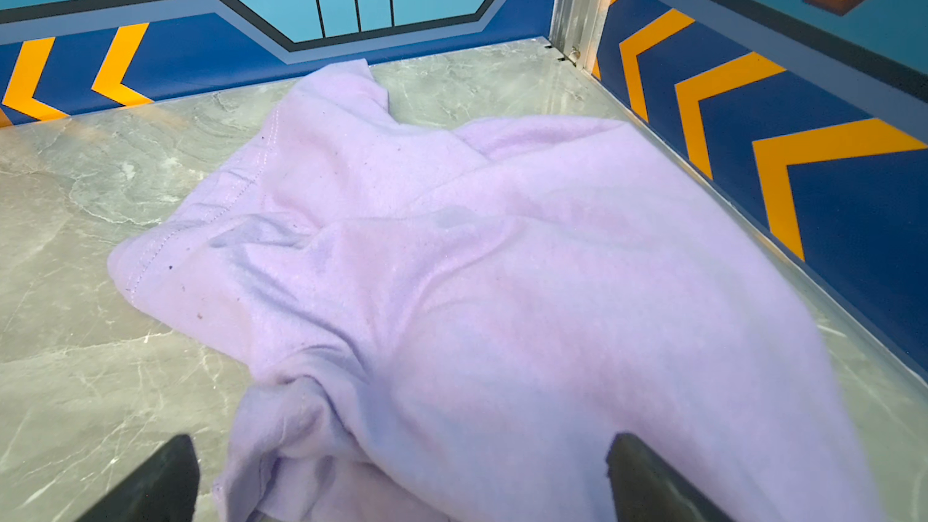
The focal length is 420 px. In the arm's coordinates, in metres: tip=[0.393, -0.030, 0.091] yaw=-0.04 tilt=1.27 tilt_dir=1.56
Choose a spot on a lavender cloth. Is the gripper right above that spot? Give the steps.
Lavender cloth: pixel (464, 276)
Spot straight below the gripper: (404, 487)
Offset right in the image ≈ 0.024 m
Offset up in the image ≈ 0.070 m
Image right, in the arm's axes = (cos(yaw), sin(yaw)) = (cos(-0.04), sin(-0.04)) = (0.999, -0.040)
Image up, in the arm's axes = (-sin(yaw), cos(yaw)) = (0.040, 0.999)
Move = offset right × image right + offset up × image up = 0.024 × (0.999, -0.040) + 0.070 × (0.040, 0.999) = (0.027, 0.069) m
Goal = tip + move = (0.393, -0.030) + (0.027, 0.069) = (0.420, 0.039) m
Distance to move = √(0.027² + 0.069²) = 0.074 m
Lined up (within 0.02 m)? 0.074 ≥ 0.02, so no
